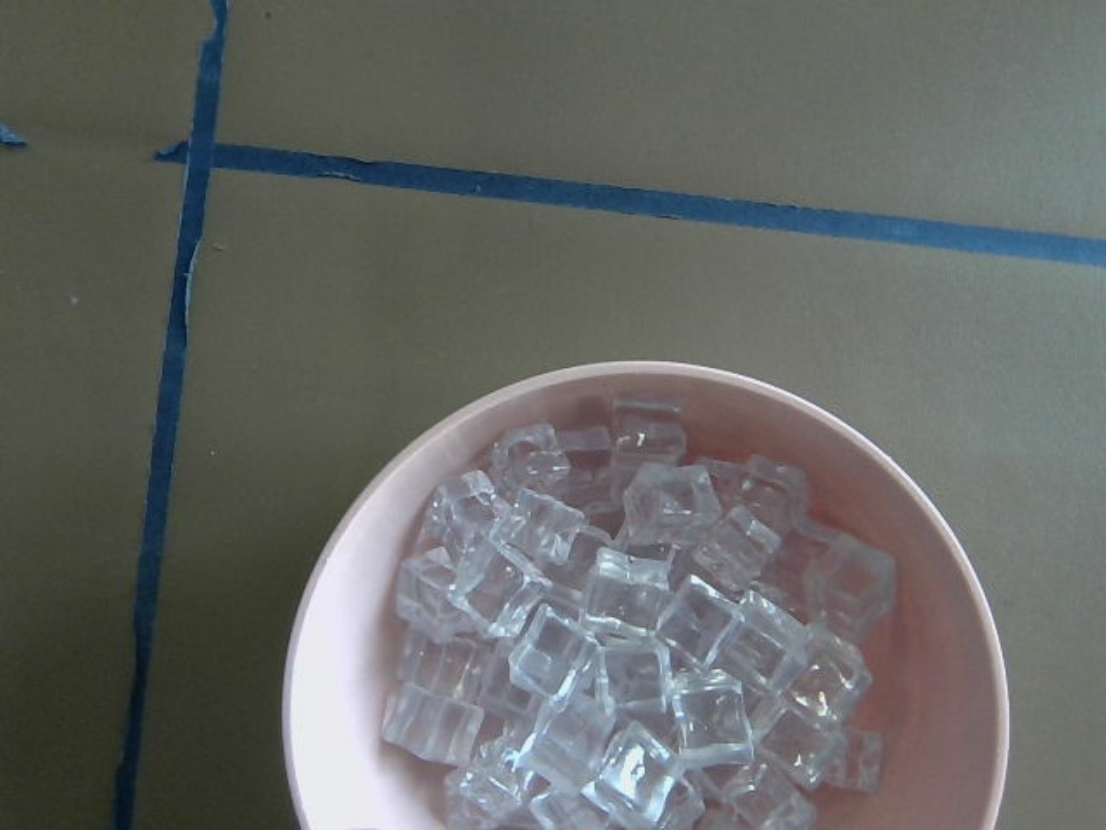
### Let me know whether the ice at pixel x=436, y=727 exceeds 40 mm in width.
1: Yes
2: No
2: No

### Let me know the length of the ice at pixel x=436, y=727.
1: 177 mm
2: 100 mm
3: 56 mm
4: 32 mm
4: 32 mm

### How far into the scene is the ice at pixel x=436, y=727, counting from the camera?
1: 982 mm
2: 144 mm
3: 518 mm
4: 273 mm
4: 273 mm

